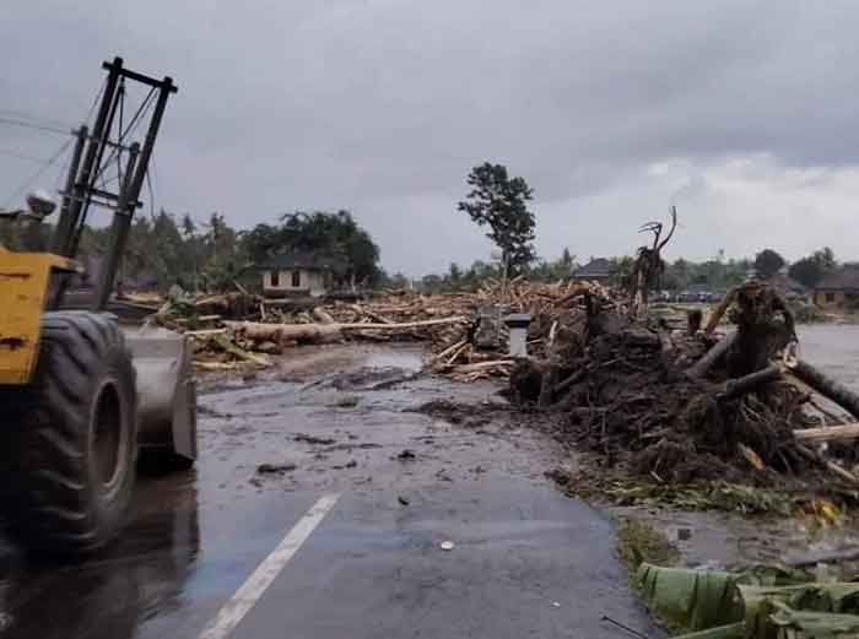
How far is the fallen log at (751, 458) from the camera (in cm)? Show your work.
Endpoints: (738, 443), (764, 469)
Real span ≈ 32.5 cm
Span in pixels = √((764 - 738)² + (469 - 443)²) = 37 px
Focal length ≈ 810 px
Distance from the camera = focal length · real span / span in pixels = 810 · 32.5 / 37 = 711.5 cm
